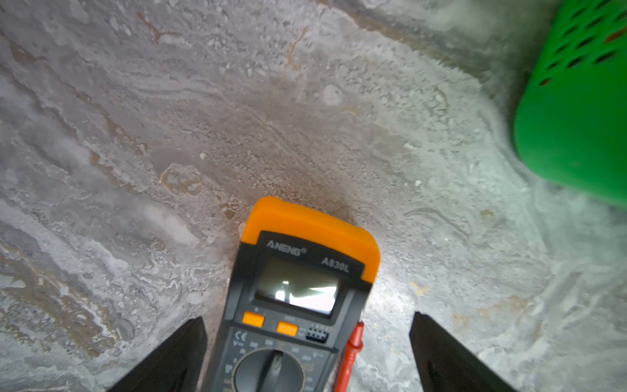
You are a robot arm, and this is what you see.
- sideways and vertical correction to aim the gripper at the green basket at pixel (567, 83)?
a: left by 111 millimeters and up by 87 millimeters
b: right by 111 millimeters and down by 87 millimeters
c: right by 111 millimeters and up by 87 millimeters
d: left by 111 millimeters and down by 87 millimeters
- c
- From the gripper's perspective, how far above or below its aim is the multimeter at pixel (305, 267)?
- up by 16 millimeters
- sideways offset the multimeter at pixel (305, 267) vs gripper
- left by 1 millimeter
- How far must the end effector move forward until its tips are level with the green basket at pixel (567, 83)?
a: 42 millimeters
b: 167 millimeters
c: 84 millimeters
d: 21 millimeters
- a
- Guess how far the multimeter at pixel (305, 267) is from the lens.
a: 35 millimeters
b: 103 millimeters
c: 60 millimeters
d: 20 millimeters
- b
